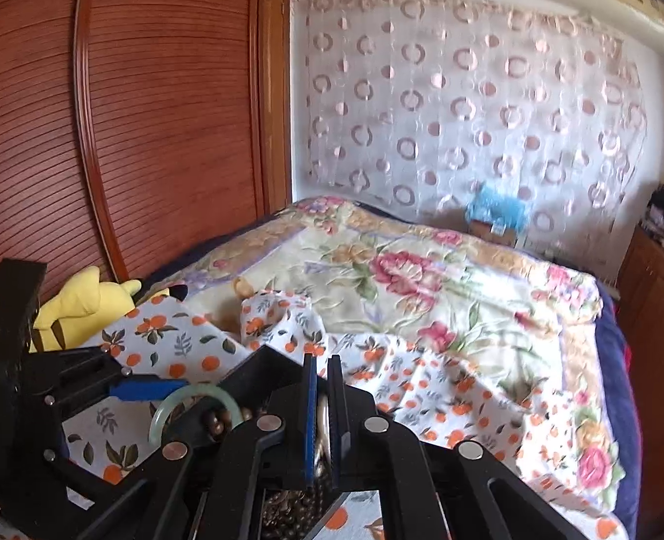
### Work out whether point <370, 430> or point <132, 413> is the more distant one. Answer in a sentence.
Point <132, 413> lies farther out.

### Which is farther out, point <385, 465> or point <390, 219>? Answer in a sentence.
My answer is point <390, 219>.

### I'd like the distance from the camera to point <173, 64>. Roughly is fine. Tell me briefly.
Roughly 28 inches.

### what is distance of point <308, 232> to the camera
Roughly is fine. Tell me briefly.
Somewhere near 46 inches.

### How far is point <400, 451> from point <173, 64>? Roughly is fine. Tell me briefly.
approx 43 inches

### Can you estimate how far point <308, 232> is from point <132, 413>? Roughly is fine. Tell me briefly.
Approximately 39 inches.

